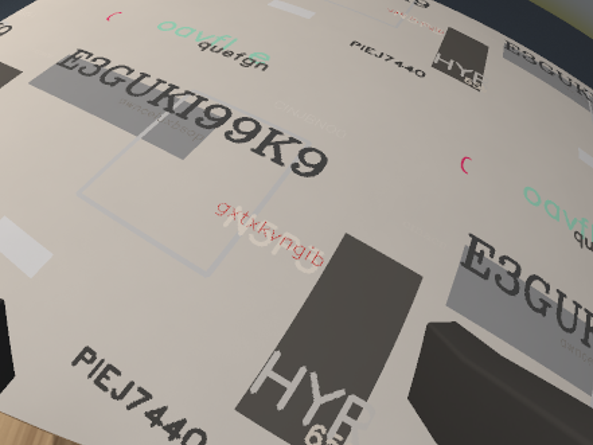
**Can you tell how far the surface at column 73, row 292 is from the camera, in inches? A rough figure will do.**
7 inches

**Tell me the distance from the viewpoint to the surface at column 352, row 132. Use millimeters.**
290 millimeters

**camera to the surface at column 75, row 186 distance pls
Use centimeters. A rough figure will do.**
22 centimeters

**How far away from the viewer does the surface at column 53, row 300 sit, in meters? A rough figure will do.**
0.18 meters

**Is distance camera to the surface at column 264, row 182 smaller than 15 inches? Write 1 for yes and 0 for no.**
1

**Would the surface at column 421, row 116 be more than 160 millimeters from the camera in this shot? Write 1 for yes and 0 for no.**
1

